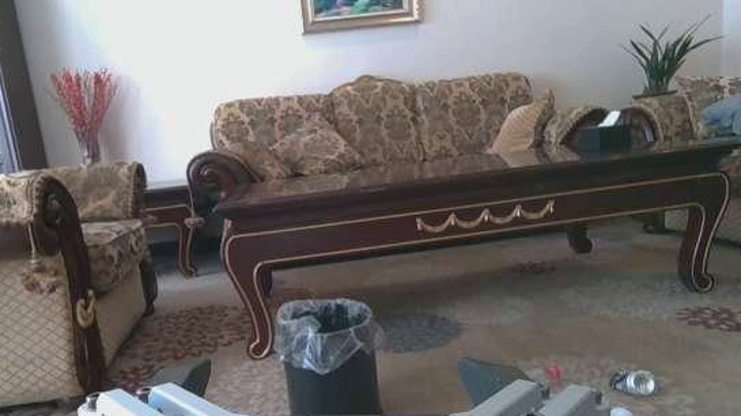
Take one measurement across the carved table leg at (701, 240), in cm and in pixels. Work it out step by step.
True size ≈ 37.8 cm
Endpoints: (693, 290), (711, 180)
Size in the image = √((711 − 693)² + (290 − 180)²) = 111 px
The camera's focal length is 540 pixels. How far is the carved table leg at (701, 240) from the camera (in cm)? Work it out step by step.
Depth = focal length × true size / size in the image = 540 × 37.8 / 111 = 183.9 cm
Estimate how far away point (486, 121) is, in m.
3.396
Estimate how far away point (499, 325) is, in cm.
176.7
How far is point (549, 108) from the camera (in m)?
2.979
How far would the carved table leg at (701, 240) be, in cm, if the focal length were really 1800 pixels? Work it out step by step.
Depth = focal length × true size / size in the image = 1800 × 37.8 / 111 = 613.0 cm
